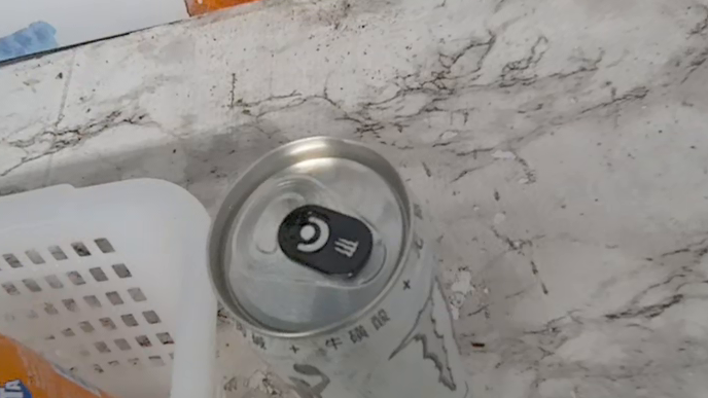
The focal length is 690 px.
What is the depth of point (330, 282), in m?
0.168
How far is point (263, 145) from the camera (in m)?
0.384
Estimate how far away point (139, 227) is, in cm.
25.6
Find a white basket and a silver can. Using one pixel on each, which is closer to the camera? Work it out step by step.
White basket: pixel (75, 268), depth ≈ 27.6 cm
Silver can: pixel (322, 256), depth ≈ 17.0 cm
Depths: 17.0 < 27.6
Closer to the camera: silver can
